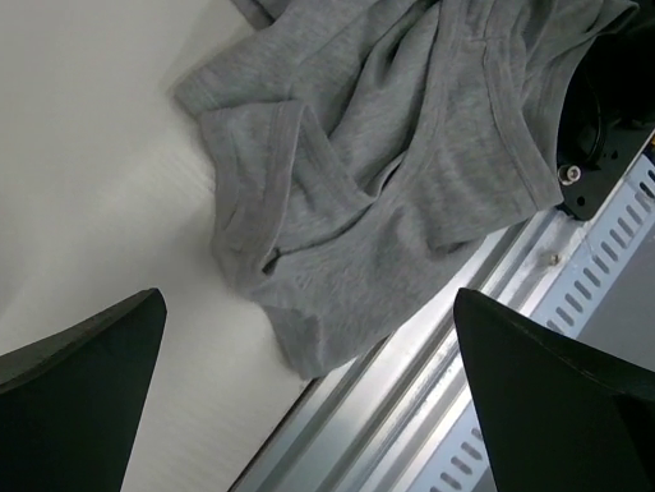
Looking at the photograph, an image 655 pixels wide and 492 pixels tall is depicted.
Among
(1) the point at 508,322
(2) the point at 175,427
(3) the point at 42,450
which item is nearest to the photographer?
(3) the point at 42,450

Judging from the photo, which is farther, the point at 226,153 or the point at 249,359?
the point at 249,359

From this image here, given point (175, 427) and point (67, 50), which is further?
point (175, 427)

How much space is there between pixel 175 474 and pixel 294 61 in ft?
0.746

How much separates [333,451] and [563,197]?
0.198 m

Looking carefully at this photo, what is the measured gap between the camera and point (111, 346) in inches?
4.42

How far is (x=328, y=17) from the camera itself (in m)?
0.248

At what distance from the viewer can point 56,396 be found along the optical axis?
0.292 feet

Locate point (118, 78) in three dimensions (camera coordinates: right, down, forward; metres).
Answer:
(-0.109, -0.087, 0.254)

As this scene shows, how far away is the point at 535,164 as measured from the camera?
0.280m

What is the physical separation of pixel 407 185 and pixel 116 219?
0.161m

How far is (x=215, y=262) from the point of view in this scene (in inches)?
10.71

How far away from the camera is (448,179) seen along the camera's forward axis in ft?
0.938

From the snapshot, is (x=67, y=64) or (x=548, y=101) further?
(x=548, y=101)

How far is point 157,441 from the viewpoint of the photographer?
267 mm

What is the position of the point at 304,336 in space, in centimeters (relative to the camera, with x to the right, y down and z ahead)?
(-1.3, 5.1, 28.0)

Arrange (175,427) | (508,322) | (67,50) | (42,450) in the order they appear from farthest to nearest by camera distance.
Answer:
(175,427) → (67,50) → (508,322) → (42,450)

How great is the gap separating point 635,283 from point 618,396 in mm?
325

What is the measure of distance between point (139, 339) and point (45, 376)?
0.150 ft

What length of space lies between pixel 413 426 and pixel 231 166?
188 millimetres

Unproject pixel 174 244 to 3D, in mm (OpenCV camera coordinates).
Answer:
(-82, -1, 265)

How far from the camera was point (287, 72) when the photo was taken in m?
0.251

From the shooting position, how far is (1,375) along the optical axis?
8.3cm
